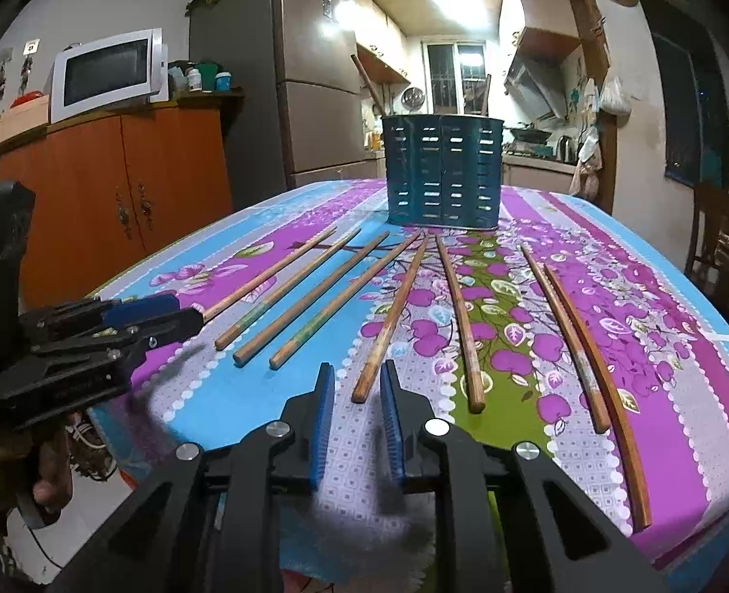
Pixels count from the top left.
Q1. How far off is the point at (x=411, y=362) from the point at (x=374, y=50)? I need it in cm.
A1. 256.6cm

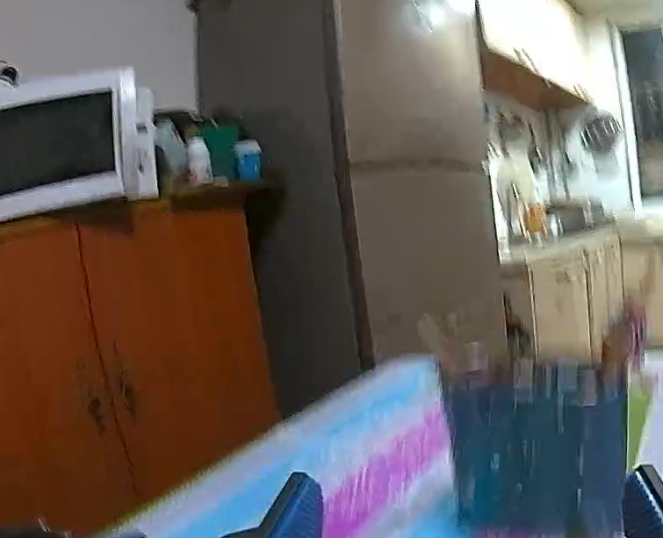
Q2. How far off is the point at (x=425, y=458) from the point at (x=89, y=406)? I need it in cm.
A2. 66.3cm

